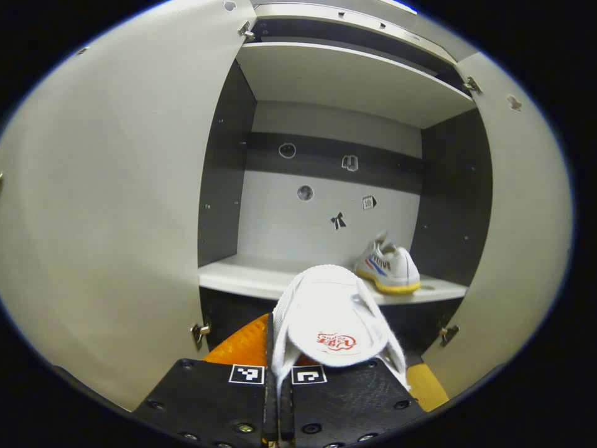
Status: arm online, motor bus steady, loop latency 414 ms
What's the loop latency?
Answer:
414 ms
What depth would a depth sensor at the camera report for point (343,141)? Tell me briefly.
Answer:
Roughly 44.1 centimeters from the viewpoint.
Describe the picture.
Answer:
A gripper holds a white shoe in front of an open cabinet, where another white shoe with a yellowish sole sits on a shelf.
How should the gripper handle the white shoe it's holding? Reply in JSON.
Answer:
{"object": "white shoe", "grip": "firm but gentle", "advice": "Keep hold of it without crushing the fabric, and set it down sole first."}
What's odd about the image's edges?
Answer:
The wide-angle lens bends the scene and leaves the corners black.
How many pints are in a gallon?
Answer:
There are 8 pints in a gallon.
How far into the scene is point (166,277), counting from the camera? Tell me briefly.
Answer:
Maybe 16.7 centimeters.
